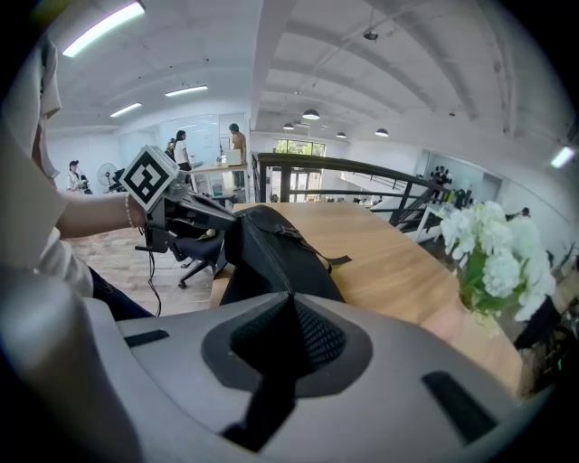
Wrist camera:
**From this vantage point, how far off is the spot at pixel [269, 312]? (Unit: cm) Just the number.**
8.2

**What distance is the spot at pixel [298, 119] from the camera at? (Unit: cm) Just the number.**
445.3

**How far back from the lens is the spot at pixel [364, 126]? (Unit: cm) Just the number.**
463.5

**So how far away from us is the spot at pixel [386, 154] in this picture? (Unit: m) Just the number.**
4.464

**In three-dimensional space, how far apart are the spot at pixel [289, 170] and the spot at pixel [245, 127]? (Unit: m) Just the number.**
4.608

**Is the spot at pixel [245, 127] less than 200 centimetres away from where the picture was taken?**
No.

